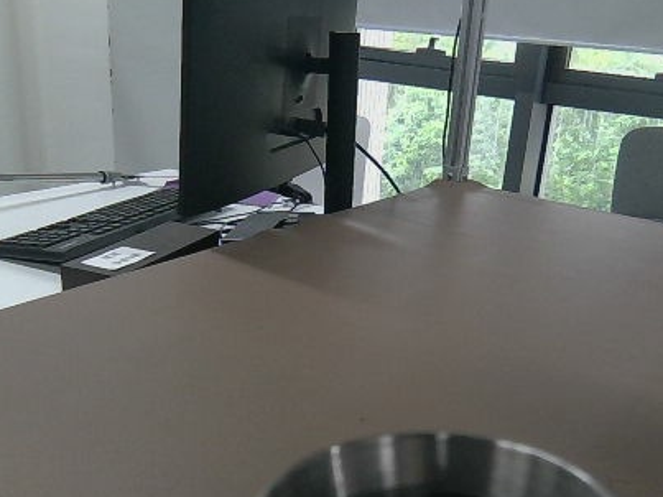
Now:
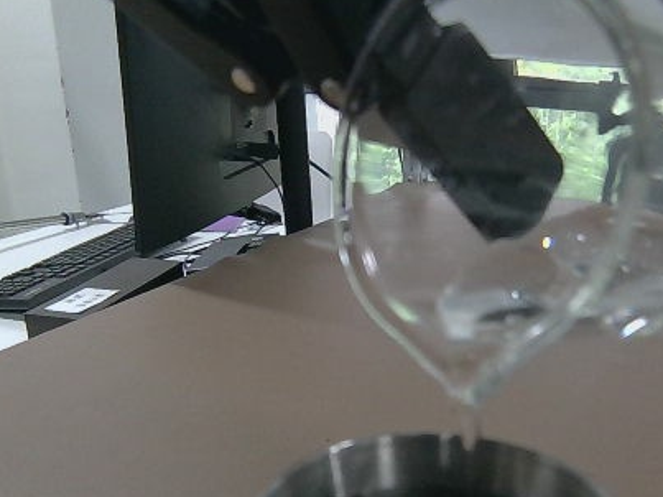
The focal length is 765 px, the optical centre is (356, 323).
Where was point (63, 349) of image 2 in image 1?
[97, 305]
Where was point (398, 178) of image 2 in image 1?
moved
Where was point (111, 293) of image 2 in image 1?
[146, 254]
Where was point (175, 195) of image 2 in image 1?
[220, 162]
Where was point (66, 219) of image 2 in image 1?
[103, 177]
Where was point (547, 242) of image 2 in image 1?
moved
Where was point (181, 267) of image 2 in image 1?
[217, 236]
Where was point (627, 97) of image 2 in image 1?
moved
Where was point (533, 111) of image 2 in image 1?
moved
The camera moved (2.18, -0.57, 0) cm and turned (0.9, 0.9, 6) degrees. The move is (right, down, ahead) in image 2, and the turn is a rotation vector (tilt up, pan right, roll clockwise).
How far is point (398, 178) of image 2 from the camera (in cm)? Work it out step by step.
In image 1: it moved, so can't triangulate
Depth ≈ 14.8 cm
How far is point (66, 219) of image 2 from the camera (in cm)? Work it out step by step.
In image 1: (103, 177)
Lens distortion: small
Corrected for the turn = (103, 177) rotated by (-0.9, -0.9, -6) degrees = (77, 217)
Shift in x = 77 - 66 = 11 px
Pixels from centre = 77 - 356 = -279 px
Depth = (focal length * move right - pixels from centre * move ahead) / shift = (765 * 2.18 - (-279) * 0) / 11 = (1667.7 - 0) / 11 = 1667.7 / 11 = 151.6 cm
